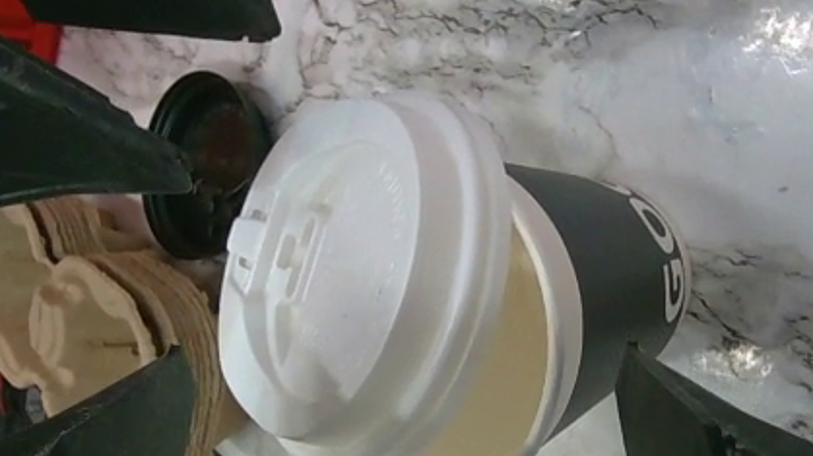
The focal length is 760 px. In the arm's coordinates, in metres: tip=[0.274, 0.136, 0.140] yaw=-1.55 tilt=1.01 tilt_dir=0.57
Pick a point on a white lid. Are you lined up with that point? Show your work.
White lid: pixel (371, 237)
Where the gripper would land if it went straight down: (403, 372)
Error right in the image: about -0.010 m
Error up in the image: about 0.026 m
Image right, in the arm's axes = (cos(yaw), sin(yaw)) = (cos(-1.55), sin(-1.55)) = (0.021, -1.000)
Image up, in the arm's axes = (-sin(yaw), cos(yaw)) = (1.000, 0.021)
Move = error right * image right + error up * image up = -0.010 * (0.021, -1.000) + 0.026 * (1.000, 0.021) = (0.026, 0.011) m
New position = tip + move = (0.274, 0.136) + (0.026, 0.011) = (0.300, 0.147) m
Length of the move = sqrt(0.026^2 + 0.011^2) = 0.028 m
Lined up (within 0.02 m)? 0.028 >= 0.02, so no
